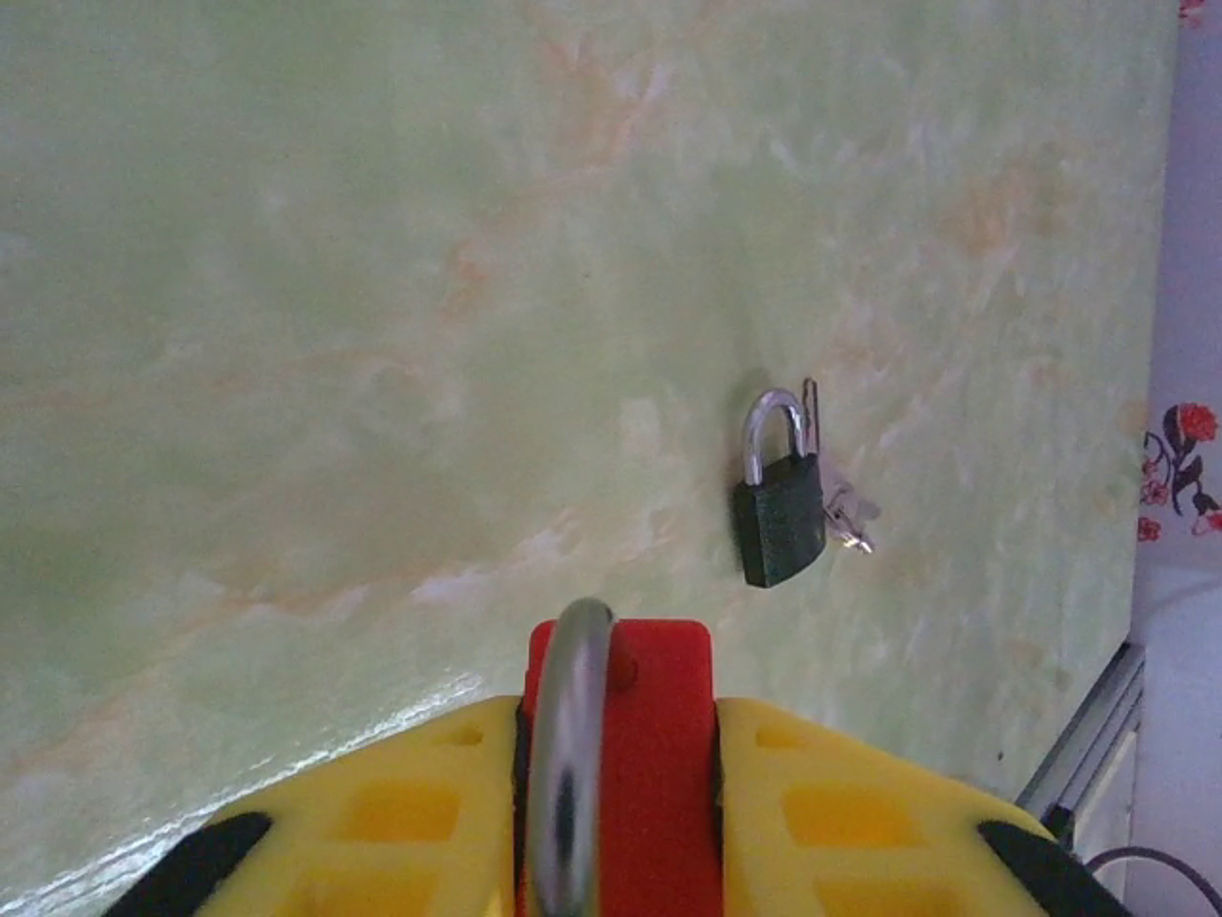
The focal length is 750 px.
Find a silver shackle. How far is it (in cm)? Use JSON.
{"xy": [566, 746], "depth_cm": 6.4}
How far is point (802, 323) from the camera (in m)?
0.219
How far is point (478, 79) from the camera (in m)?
0.137
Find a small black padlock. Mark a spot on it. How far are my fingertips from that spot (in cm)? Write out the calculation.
Where the fingertips would meet: at (619, 692), depth: about 9.5 cm
Small black padlock: at (778, 497), depth: about 19.9 cm
Ahead = object depth - fingertip depth = 19.9 - 9.5 = 10.4 cm
Right of the fingertips: about 4.3 cm
Down from the fingertips: about -1.9 cm
Distance = sqrt(ahead^2 + right^2 + down^2) = sqrt(10.4^2 + 4.3^2 + (-1.9)^2) = 11.4 cm
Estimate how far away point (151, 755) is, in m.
0.112
